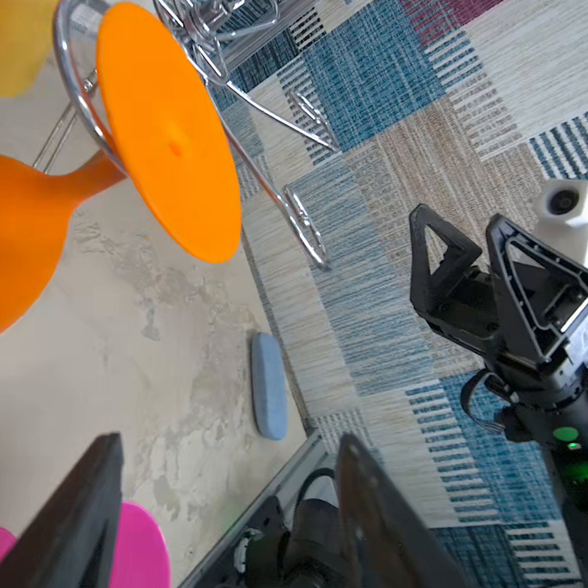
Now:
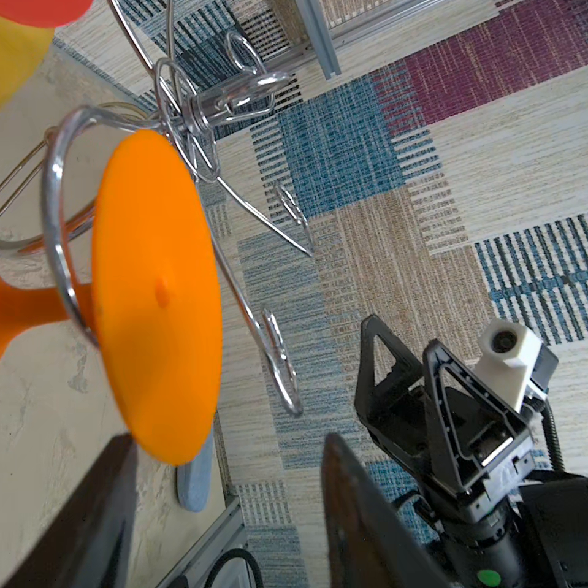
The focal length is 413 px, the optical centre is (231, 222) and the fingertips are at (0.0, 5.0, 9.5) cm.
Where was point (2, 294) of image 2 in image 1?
[56, 182]
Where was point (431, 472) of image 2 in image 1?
[506, 349]
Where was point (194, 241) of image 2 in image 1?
[196, 105]
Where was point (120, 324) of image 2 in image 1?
[142, 162]
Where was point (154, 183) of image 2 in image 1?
[151, 49]
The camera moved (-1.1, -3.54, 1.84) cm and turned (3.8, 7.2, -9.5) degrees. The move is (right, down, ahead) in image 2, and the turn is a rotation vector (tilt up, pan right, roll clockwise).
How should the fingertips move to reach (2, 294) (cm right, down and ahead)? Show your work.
In image 1: (56, 182)
Lens distortion: small
With the camera's turn undone = (56, 182) rotated by (-3.8, -7.2, 9.5) degrees = (0, 173)
Parallax in y = 173 − 294 = -121 px
Pixels from centre = 173 − 222 = -49 px
Depth = (focal length × move down − pixels from centre × move ahead) ÷ parallax = (413 × (-3.54) − (-49) × 1.84) ÷ (-121) = (-1462.02 − (-90.16)) ÷ (-121) = -1371.86 ÷ (-121) = 11.3 cm
Right of the camera = (x − centre x) × depth ÷ focal length = (2 − 231) × 11.3 ÷ 413 = -6.3 cm
Down from the camera = (y − centre y) × depth ÷ focal length = (294 − 222) × 11.3 ÷ 413 = 2.0 cm
Offset = (right, down, depth) − fingertips = (-6.3, 2.0, 11.3) − (0.0, 5.0, 9.5) = (-6.3, -3.0, 1.8) cm
Between the fingers? no
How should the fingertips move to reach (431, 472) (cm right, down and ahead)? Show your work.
In image 1: (506, 349)
Lens distortion: small, but non-square pixels can throw off triangulation
Estimated depth ≈ 28.5 cm
Right of the camera ≈ 14.0 cm
Down from the camera ≈ 16.2 cm
Offset = (right, down, depth) − fingertips = (14.0, 16.2, 28.5) − (0.0, 5.0, 9.5) = (14.0, 11.2, 19.0) cm
Between the fingers? no
